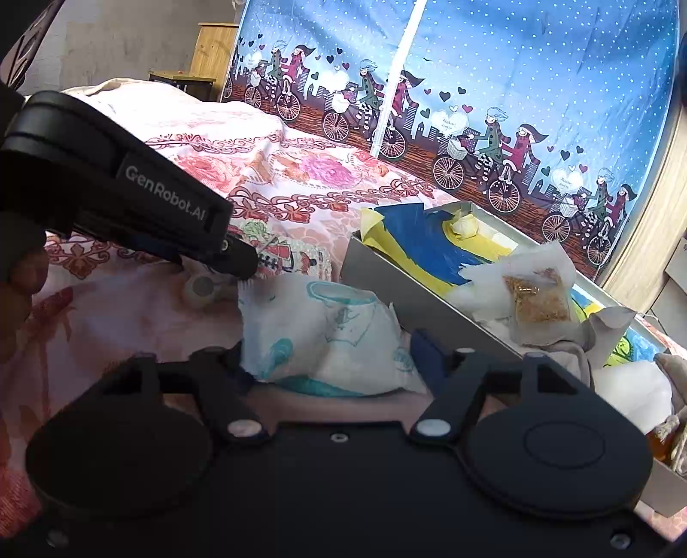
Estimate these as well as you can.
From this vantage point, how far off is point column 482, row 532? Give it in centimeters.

Maybe 3.6 centimeters.

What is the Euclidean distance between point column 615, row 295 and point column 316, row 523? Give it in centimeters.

Roughly 110.4 centimeters.

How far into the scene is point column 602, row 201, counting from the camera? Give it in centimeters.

Roughly 68.7 centimeters from the viewpoint.

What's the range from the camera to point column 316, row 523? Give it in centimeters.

Roughly 4.0 centimeters from the viewpoint.

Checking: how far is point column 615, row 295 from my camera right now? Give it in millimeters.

Close to 750 millimeters.

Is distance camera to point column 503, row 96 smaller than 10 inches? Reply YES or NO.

NO

